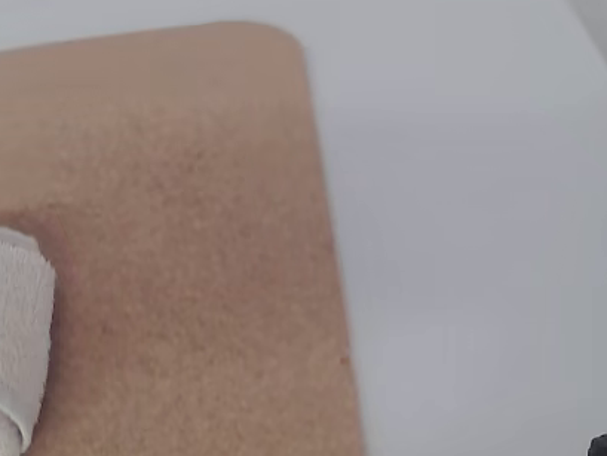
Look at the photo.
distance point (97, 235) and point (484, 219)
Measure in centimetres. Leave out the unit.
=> 17.7
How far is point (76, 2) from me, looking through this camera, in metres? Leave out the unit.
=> 0.496
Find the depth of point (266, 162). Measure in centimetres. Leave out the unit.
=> 39.0
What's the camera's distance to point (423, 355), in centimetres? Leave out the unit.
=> 32.2
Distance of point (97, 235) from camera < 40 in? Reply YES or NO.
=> YES.
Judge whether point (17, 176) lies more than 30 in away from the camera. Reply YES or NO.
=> NO.
